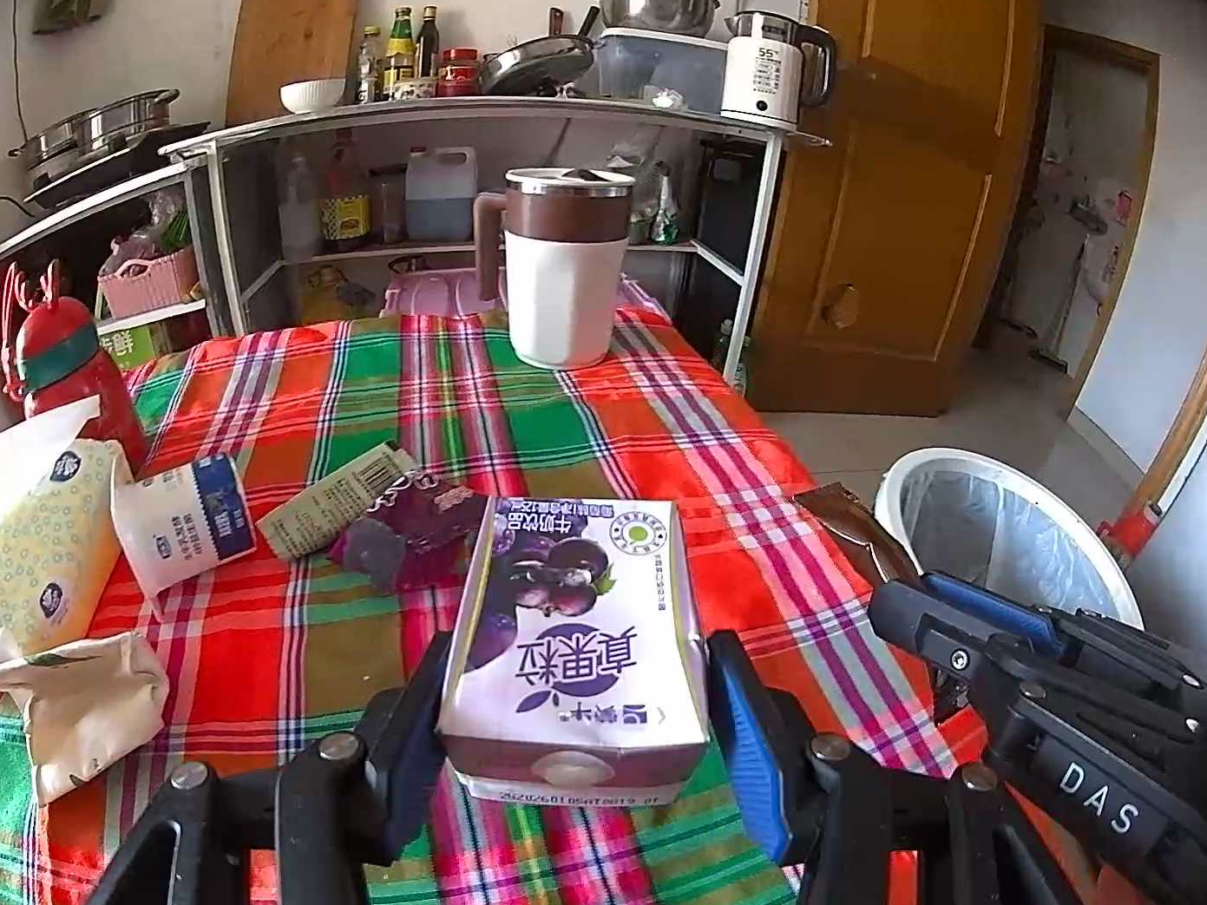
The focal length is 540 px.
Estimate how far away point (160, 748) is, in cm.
14.0
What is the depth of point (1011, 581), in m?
0.333
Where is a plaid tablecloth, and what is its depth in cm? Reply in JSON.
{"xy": [433, 402], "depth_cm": 32.0}
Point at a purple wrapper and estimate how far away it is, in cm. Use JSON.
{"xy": [416, 532], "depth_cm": 18.6}
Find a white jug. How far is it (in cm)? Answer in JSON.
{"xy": [563, 272], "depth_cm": 31.4}
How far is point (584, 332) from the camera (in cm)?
34.9
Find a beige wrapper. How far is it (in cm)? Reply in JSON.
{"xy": [333, 497], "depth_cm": 22.5}
